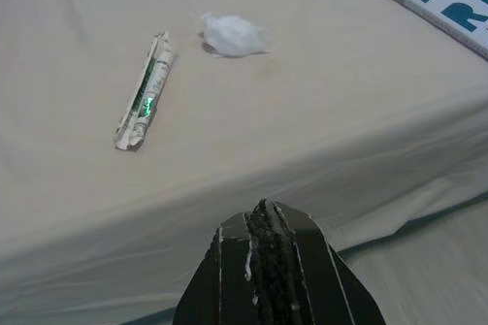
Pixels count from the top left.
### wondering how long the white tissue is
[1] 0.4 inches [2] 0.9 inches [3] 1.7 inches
3

